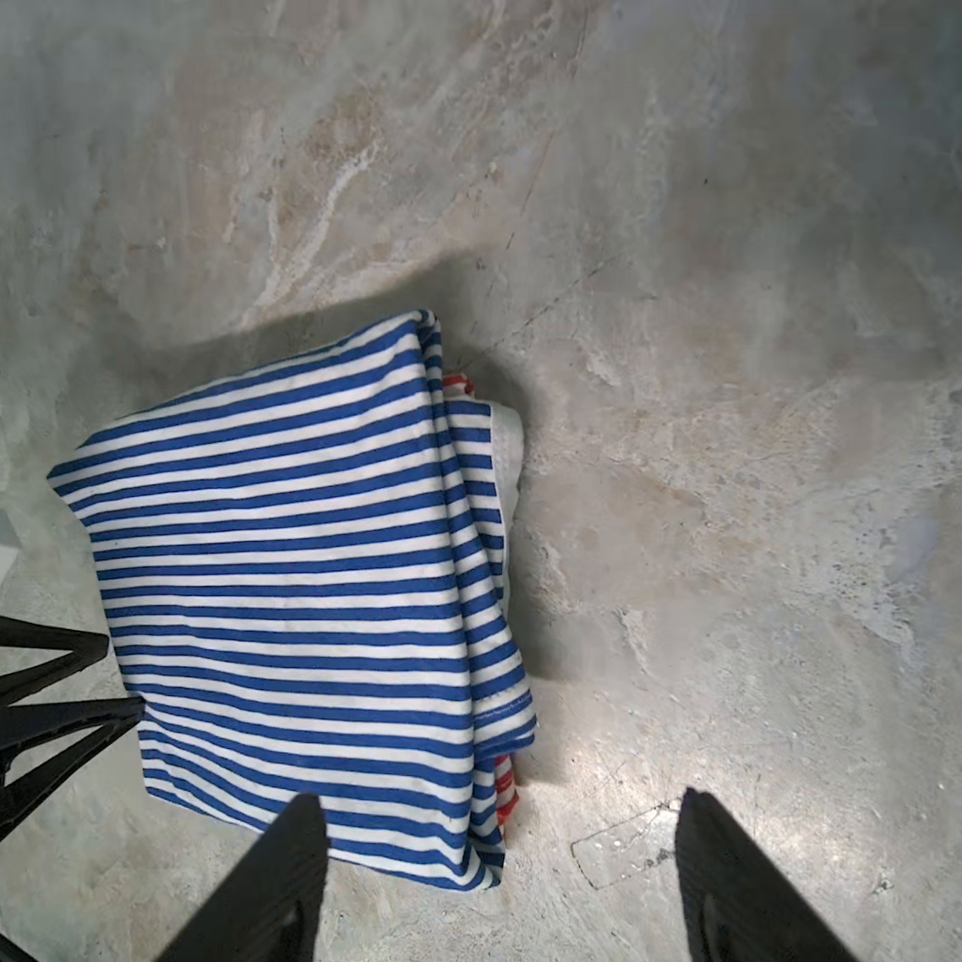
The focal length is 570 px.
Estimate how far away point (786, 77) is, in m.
0.17
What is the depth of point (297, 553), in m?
0.24
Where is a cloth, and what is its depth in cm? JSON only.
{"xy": [286, 509], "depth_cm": 23.8}
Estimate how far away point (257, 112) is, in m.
0.27
